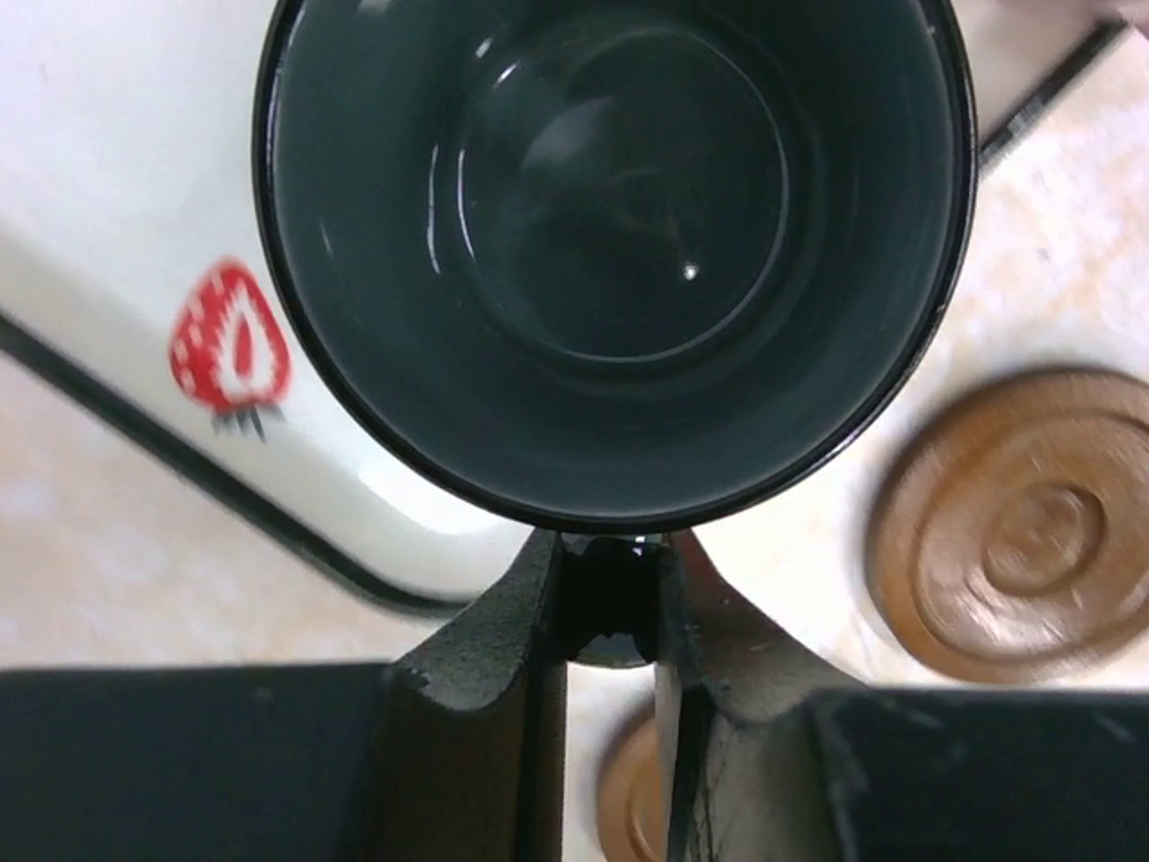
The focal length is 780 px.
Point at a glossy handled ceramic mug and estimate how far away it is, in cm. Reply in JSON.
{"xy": [616, 205], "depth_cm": 12.7}
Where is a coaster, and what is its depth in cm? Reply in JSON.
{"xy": [1049, 503], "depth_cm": 23.8}
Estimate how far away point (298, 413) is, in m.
0.212
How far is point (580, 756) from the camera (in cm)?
26.8
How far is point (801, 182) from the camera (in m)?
0.120
